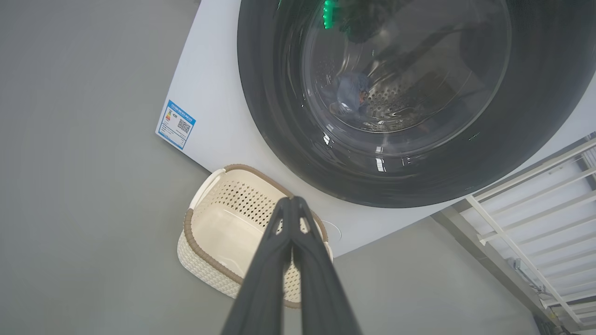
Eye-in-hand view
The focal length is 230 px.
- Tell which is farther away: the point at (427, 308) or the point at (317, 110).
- The point at (427, 308).
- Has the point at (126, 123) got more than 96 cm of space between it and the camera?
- Nope.
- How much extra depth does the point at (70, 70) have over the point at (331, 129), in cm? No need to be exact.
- 8 cm.
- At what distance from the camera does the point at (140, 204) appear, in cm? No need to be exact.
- 43 cm.
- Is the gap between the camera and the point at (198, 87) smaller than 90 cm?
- Yep.
